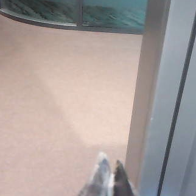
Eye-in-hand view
| distance, fingertips to the grey metal post @ [149, 67] | 18.7 centimeters |
